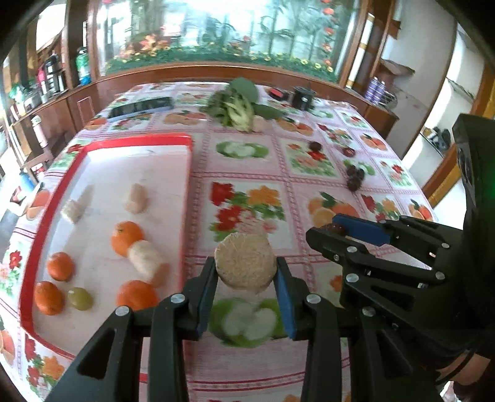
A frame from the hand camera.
Looking at the picture, what's the actual width of the round tan chunk near 244,258?
Answer: 3.3cm
I'd like the distance from the camera to the red-rimmed white tray.
Answer: 23.0cm
